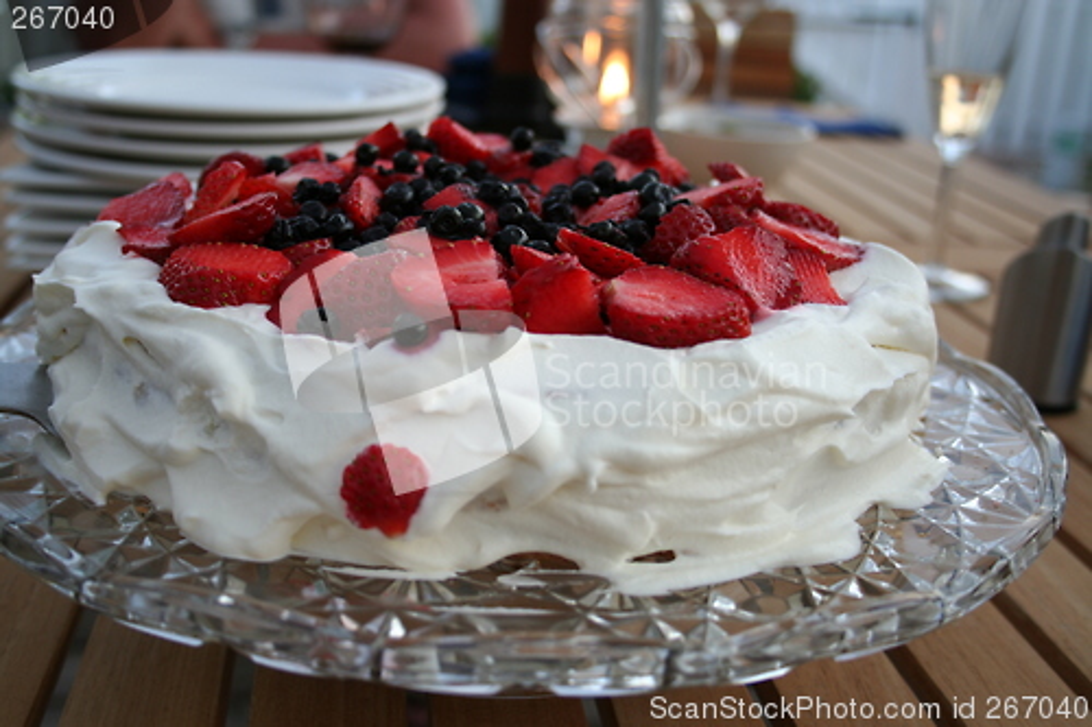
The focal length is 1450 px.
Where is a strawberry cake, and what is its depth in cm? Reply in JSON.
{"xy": [488, 361], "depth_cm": 40.0}
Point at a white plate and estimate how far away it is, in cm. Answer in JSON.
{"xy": [234, 81], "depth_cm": 68.3}
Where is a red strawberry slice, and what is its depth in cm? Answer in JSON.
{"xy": [673, 308], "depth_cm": 41.2}
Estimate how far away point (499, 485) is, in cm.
39.3
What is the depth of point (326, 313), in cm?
41.2
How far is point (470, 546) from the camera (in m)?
0.392
